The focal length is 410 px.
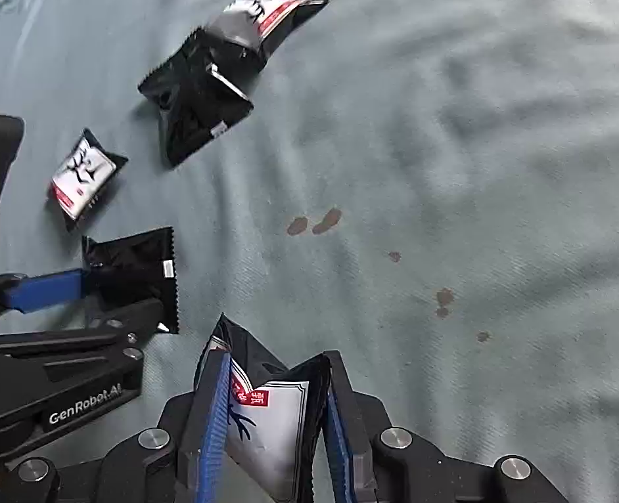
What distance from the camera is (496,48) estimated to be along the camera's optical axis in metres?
0.128

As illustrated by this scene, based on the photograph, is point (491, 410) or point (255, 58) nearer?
point (491, 410)

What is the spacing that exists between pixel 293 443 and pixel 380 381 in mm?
33

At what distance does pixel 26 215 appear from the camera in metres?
0.215

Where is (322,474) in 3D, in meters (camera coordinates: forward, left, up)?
(0.117, -0.005, -0.071)

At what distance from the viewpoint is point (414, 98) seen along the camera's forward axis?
5.34 inches

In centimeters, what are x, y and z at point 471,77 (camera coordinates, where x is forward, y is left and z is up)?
(12.9, -5.9, 6.2)

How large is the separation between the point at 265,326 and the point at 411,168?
0.072 metres

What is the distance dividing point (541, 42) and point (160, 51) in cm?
19.3

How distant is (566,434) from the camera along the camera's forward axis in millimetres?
92

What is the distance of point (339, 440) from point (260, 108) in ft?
0.428

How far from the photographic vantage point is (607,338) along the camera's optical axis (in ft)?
0.309

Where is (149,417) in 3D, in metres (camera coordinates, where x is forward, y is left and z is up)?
(0.144, 0.063, -0.066)

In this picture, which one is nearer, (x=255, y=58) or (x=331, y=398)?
(x=331, y=398)

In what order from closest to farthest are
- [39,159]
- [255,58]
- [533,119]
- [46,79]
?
[533,119], [255,58], [39,159], [46,79]

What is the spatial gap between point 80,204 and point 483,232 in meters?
0.174

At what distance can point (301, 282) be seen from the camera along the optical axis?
13.6 cm

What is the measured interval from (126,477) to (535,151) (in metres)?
0.140

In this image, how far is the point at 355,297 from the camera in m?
0.128

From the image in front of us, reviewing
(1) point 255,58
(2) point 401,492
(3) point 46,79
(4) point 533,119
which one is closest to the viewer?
(2) point 401,492

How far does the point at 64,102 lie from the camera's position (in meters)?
0.235

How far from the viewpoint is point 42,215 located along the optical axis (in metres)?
0.206
